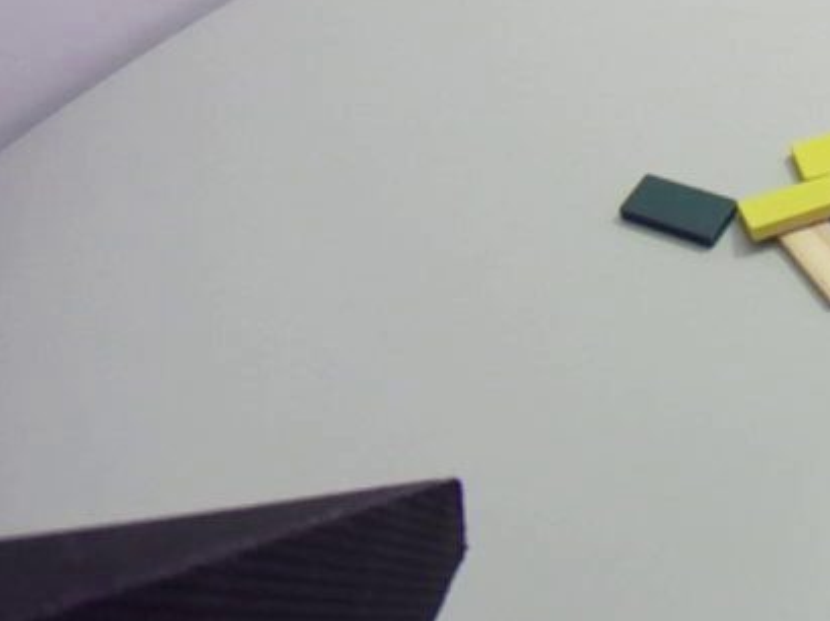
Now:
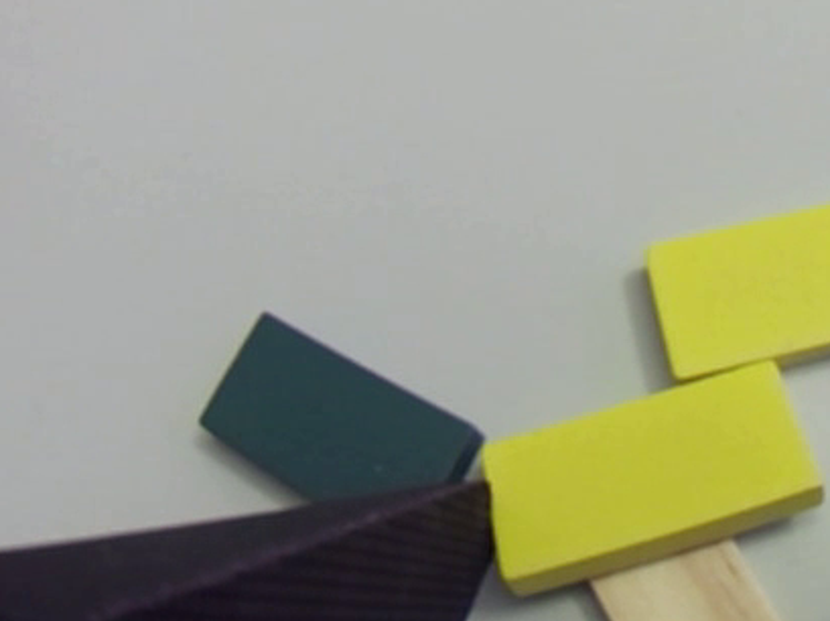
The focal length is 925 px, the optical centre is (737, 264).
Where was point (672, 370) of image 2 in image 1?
[804, 176]
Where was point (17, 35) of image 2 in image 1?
[448, 96]
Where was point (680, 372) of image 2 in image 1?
[807, 176]
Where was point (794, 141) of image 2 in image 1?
out of view
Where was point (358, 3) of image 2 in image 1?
[653, 79]
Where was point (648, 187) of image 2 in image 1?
[789, 131]
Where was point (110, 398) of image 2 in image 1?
[560, 217]
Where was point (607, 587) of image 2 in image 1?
[787, 237]
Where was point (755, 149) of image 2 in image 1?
[829, 117]
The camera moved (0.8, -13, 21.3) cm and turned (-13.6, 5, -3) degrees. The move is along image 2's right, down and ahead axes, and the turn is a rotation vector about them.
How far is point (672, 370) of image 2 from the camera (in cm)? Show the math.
Match in image 1: (804, 176)
Lens distortion: small
Without the rotation = (804, 176) rotated by (13.6, -5, 3) degrees = (735, -53)
Parallax in y = -53 - 370 = -423 px
Pixels from centre = -53 - 264 = -317 px
Depth = (focal length * move down - pixels from centre * move ahead) / parallax = (925 * (-13) - (-317) * 21.3) / (-423) = (-12025 - (-6752.1)) / (-423) = -5272.9 / (-423) = 12.5 cm
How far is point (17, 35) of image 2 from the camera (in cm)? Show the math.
Match in image 1: (448, 96)
Lens distortion: too large to triangulate
Estimated depth ≈ 17.1 cm
